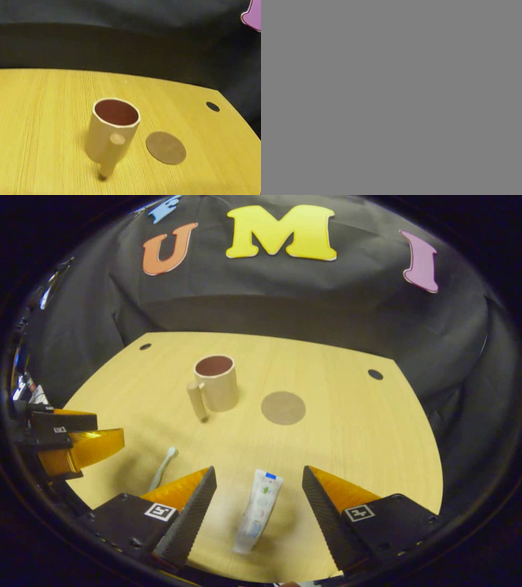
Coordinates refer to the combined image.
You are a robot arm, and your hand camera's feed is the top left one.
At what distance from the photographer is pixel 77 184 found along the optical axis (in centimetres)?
23.8

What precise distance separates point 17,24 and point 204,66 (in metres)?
0.580

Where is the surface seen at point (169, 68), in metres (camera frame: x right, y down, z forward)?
(0.127, -0.110, 0.640)

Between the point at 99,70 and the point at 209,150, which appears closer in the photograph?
the point at 209,150

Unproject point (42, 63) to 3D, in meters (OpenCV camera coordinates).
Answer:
(-0.239, -0.121, 0.525)

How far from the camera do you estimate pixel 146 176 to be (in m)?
0.286

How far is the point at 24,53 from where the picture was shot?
1.617 feet

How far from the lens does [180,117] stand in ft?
1.548

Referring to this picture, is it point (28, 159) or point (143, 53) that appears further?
point (143, 53)

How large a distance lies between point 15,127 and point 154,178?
0.850ft

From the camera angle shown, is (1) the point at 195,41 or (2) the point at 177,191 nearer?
(2) the point at 177,191

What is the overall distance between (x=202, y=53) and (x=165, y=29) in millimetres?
156

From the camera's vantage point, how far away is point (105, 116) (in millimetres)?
311

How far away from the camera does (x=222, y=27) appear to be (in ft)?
1.878

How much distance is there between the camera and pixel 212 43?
1.977 feet

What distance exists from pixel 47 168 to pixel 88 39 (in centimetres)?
41.3

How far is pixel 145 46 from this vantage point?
586 millimetres
